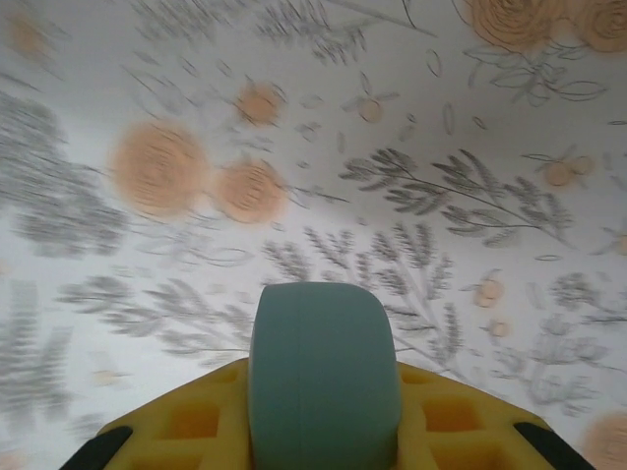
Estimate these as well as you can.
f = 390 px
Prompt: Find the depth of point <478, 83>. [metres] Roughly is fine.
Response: 0.17

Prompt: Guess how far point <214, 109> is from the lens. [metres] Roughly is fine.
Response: 0.17

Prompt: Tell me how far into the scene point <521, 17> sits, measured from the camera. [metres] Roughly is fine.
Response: 0.16

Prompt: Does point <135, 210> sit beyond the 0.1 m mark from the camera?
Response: Yes

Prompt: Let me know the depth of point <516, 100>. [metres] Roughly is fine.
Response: 0.17

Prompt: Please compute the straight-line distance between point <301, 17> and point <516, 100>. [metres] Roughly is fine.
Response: 0.10

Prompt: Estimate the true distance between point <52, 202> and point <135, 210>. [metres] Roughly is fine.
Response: 0.04

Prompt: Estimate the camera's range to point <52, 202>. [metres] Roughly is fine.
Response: 0.17

